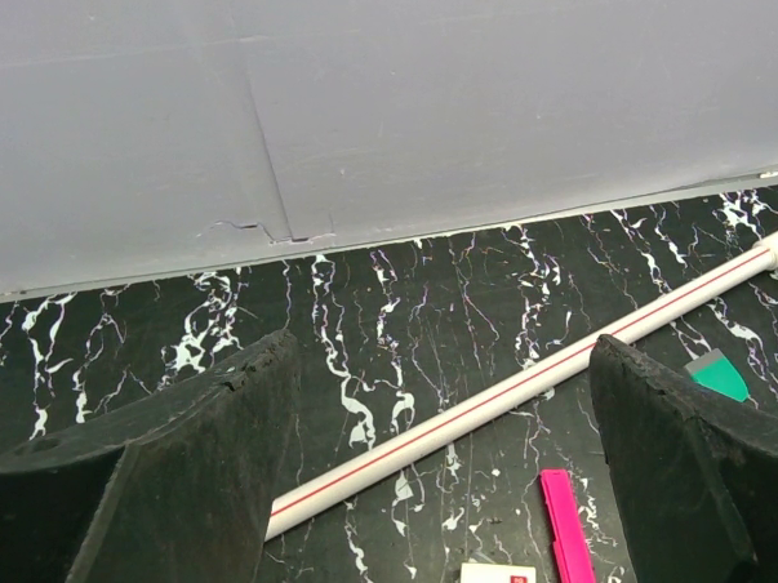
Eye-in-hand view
(1) How far apart sideways are the gripper tips and the pink strip @ (569, 543), and in what direction (centimeters)? Return JSON. Count right as positive.
Solution: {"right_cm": 9.3}
